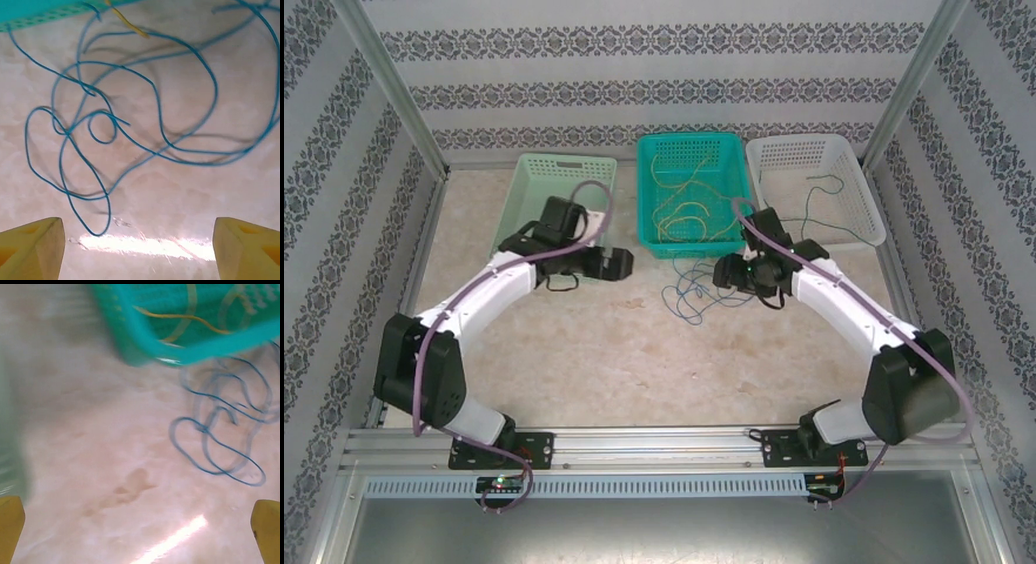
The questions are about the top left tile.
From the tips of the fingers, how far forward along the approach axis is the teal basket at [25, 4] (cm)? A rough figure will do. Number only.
6
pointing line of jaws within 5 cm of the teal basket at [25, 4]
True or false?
False.
